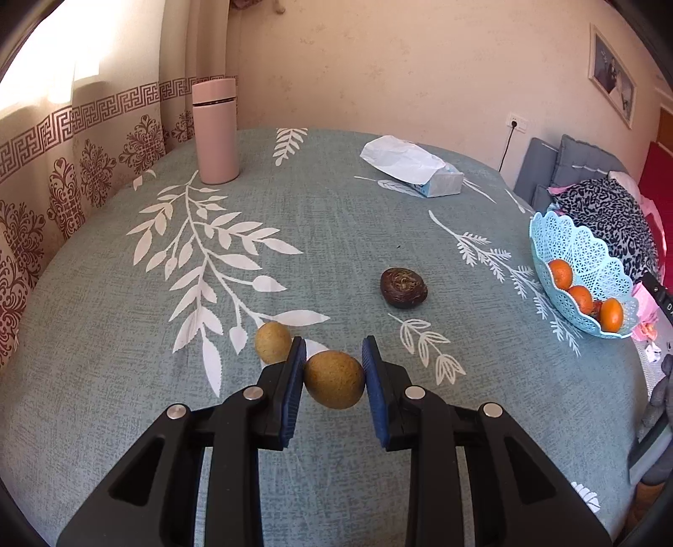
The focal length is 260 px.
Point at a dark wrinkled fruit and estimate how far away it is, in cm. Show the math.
Location: (404, 287)
Edges: (380, 288), (427, 288)
Apparent size = 427 - 380 = 47 px
Real size: about 4.0 cm
Depth = focal length * real size / apparent size = 260 * 4.0 / 47 = 22.1 cm
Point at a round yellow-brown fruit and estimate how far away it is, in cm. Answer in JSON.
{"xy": [335, 380], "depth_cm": 10.3}
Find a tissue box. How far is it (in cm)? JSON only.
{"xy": [414, 171], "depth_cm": 34.7}
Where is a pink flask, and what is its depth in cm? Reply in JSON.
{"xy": [215, 131], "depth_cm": 29.6}
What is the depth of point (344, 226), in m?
0.291
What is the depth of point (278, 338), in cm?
15.9
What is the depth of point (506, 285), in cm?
24.9
